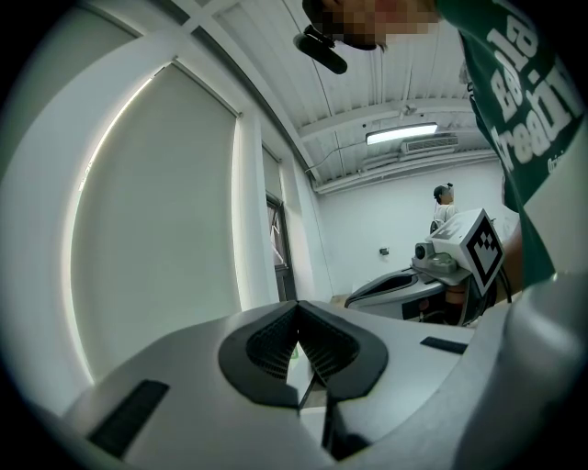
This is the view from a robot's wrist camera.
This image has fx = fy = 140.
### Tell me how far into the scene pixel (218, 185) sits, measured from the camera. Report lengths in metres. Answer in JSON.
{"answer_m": 0.731}

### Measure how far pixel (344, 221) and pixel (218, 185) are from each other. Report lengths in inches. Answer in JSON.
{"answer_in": 94.9}

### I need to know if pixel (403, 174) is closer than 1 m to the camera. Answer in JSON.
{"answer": false}

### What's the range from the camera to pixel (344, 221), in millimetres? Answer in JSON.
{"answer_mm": 2665}

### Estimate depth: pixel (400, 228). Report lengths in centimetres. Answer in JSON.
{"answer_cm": 225.6}

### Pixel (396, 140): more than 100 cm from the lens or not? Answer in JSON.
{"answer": true}

